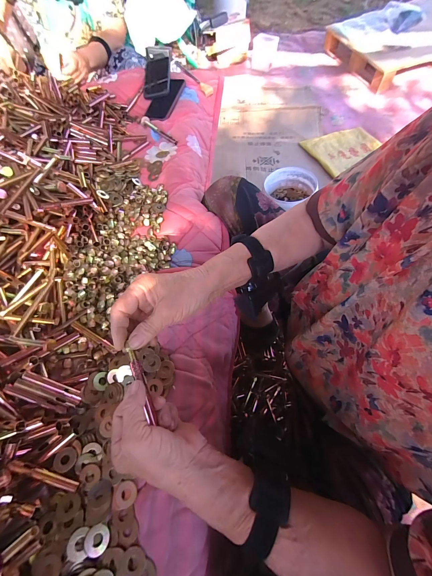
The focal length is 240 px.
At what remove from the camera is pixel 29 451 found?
302 mm

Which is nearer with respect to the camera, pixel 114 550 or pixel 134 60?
pixel 114 550

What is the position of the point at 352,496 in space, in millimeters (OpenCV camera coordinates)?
(160, 244, 287)

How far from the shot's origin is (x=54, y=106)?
0.632 metres

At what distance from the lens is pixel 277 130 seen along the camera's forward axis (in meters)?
1.503

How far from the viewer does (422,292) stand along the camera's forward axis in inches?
7.70

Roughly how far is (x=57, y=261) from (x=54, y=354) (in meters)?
0.173

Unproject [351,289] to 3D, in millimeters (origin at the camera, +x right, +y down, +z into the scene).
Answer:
(153, 1, 276)

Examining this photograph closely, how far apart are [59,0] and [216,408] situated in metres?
1.417

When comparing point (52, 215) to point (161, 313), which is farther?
point (52, 215)

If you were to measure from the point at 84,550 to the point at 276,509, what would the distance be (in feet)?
0.664

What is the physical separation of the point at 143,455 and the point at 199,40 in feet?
9.492

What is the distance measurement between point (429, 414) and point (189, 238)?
40.1cm

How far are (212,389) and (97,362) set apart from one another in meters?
0.171

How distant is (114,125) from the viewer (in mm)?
666

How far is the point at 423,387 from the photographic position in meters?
0.197

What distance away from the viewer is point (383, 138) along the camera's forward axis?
148.9cm

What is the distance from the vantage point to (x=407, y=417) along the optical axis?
0.219 metres

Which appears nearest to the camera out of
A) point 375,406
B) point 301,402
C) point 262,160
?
point 375,406

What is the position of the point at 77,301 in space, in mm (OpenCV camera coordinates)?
(-219, 22, 387)

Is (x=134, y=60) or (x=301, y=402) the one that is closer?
(x=301, y=402)

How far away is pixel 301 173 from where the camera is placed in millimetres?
1039

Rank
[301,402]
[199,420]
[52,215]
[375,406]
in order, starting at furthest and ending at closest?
[52,215] > [301,402] > [199,420] > [375,406]
